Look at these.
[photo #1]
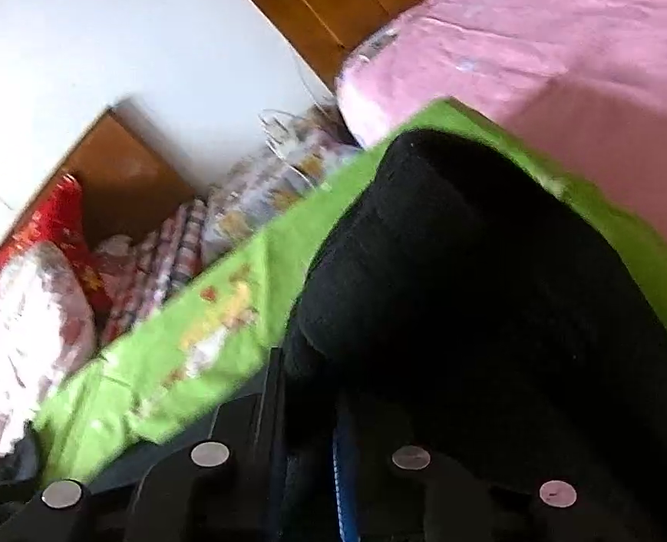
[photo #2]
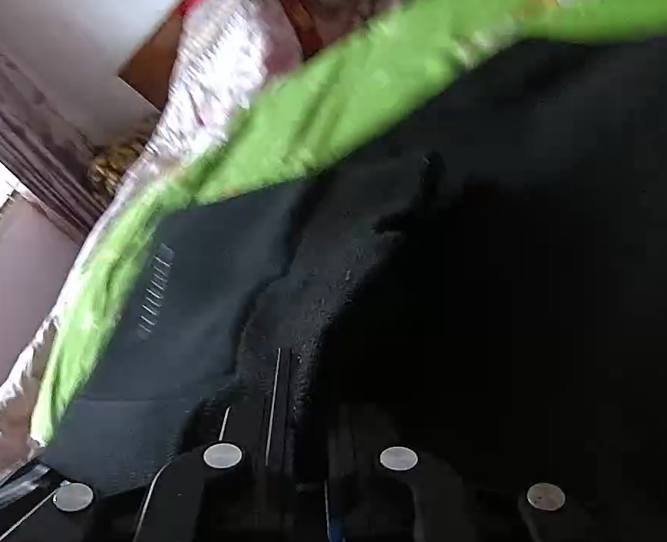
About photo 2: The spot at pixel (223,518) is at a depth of 72 mm.
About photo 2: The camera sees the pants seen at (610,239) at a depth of 143 mm.
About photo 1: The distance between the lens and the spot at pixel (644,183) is 342 mm.
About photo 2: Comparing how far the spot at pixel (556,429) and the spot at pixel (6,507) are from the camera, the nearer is the spot at pixel (556,429).
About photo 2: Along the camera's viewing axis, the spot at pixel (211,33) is 1363 mm out.
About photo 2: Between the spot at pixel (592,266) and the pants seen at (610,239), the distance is 12 mm.
